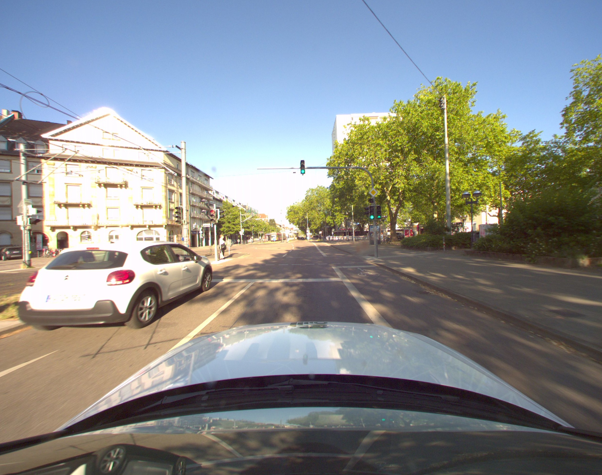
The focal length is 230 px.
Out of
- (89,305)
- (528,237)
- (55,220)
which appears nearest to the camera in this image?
(89,305)

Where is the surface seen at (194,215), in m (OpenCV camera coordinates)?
(-24.86, -5.14, 54.35)

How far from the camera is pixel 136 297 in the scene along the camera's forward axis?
384cm

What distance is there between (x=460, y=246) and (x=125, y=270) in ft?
59.1

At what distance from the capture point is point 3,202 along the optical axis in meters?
35.3

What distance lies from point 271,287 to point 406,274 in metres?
4.67

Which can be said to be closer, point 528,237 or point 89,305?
point 89,305

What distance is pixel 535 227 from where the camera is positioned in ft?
27.3

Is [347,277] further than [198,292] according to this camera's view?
Yes

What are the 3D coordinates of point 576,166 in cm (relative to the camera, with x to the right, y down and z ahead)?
(3659, -932, 2982)

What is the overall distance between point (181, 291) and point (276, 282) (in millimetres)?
3113

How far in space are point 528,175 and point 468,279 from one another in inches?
1881

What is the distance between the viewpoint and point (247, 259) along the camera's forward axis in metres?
15.2

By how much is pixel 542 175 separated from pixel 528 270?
1880 inches

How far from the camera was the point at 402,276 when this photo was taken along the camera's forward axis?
8.28 m

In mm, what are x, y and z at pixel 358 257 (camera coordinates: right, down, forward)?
(3779, 1306, 15127)

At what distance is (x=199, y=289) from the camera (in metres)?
6.22

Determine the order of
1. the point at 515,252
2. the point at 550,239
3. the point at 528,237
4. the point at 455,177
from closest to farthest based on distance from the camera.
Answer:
the point at 550,239 < the point at 528,237 < the point at 515,252 < the point at 455,177

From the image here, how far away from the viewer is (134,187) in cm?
4162

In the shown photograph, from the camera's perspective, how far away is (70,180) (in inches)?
1509

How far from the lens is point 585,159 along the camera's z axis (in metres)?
30.6

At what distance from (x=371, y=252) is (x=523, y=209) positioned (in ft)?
31.8

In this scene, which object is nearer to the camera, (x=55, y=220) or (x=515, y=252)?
(x=515, y=252)
